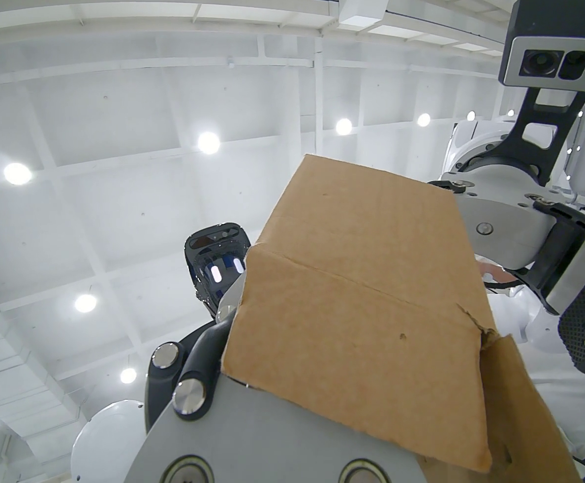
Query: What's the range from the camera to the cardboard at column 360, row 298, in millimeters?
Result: approximately 66 millimeters
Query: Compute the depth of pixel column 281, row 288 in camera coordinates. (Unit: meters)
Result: approximately 0.066 meters
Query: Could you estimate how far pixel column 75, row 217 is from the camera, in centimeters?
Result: approximately 307.4 centimeters
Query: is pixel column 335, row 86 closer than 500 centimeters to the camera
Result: yes
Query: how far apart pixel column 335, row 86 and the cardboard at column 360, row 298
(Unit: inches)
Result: approximately 173.7 inches
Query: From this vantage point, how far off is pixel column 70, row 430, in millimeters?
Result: approximately 4050 millimeters
